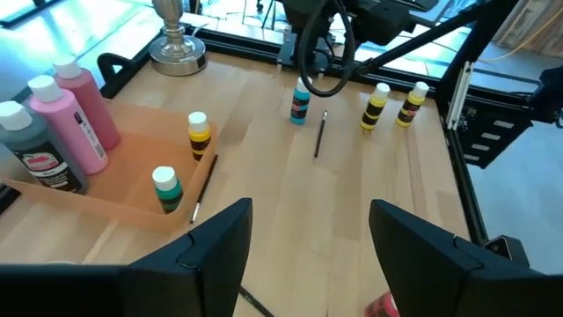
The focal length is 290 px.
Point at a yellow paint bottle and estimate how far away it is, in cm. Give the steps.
Position in the image: (417, 95)
Edge pixels: (401, 125), (424, 82)
Size in pixels = √((424 − 401)² + (125 − 82)²) = 49 px
Actual size ≈ 10.0 cm
Depth = focal length × actual size ÷ size in pixels = 290 × 10.0 ÷ 49 = 59.2 cm
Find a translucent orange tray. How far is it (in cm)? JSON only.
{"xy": [149, 150], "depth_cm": 51.2}
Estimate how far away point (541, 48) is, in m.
2.885
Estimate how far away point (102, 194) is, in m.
0.444
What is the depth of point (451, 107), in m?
0.658
